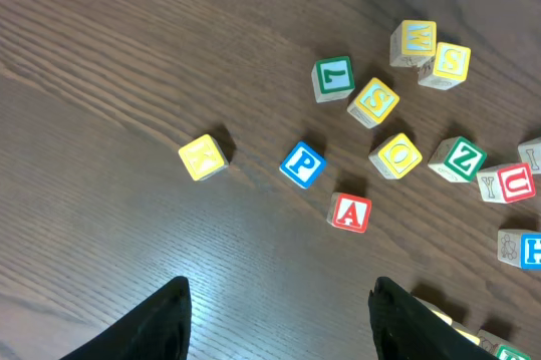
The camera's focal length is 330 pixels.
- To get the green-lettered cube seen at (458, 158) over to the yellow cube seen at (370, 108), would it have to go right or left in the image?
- Left.
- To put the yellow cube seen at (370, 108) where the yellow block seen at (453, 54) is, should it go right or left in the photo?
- Right.
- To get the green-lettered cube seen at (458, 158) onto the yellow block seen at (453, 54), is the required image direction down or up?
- Up.
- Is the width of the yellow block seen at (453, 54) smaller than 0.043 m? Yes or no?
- Yes.
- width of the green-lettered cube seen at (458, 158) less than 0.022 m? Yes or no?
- No.
